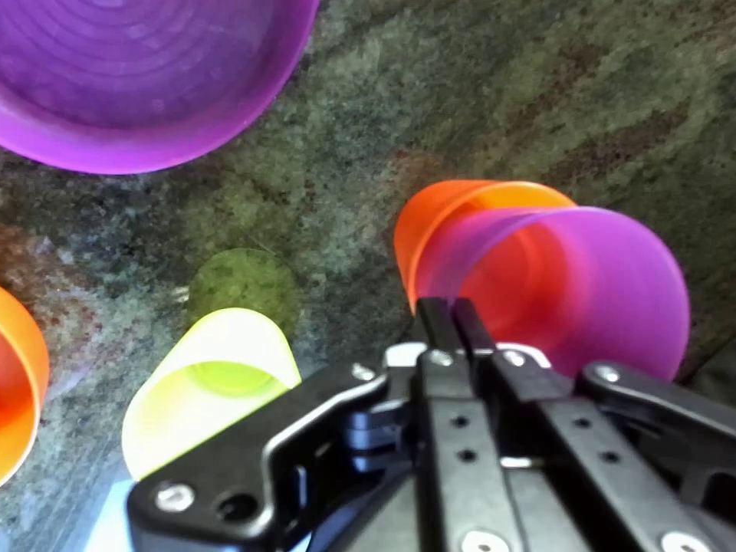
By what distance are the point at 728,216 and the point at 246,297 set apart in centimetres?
27.1

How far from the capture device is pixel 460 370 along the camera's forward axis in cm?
12.4

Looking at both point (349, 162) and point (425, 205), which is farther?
point (349, 162)

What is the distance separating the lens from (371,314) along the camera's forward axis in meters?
0.309

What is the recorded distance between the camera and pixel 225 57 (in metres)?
0.256

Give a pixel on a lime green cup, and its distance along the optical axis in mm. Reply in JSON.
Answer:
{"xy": [213, 382], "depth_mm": 306}

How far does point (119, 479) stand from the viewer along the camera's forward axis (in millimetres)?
316

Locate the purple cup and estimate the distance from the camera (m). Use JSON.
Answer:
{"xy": [642, 284], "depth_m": 0.186}

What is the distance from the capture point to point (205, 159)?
0.271m

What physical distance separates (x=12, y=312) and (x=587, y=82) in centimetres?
30.0

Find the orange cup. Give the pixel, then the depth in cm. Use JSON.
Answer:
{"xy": [415, 229], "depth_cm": 24.5}

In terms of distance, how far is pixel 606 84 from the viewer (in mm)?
291

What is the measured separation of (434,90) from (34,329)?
22.8 centimetres

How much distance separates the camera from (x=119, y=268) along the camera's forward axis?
0.279 m

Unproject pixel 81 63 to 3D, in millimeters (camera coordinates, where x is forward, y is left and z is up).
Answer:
(247, 129, 96)

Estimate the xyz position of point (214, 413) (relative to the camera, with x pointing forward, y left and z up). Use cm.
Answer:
(29.7, 8.2, -7.4)

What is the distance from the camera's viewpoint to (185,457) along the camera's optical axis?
0.306ft

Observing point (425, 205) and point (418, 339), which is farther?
point (425, 205)

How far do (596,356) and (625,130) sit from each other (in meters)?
0.151

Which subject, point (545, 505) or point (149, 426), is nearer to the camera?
point (545, 505)
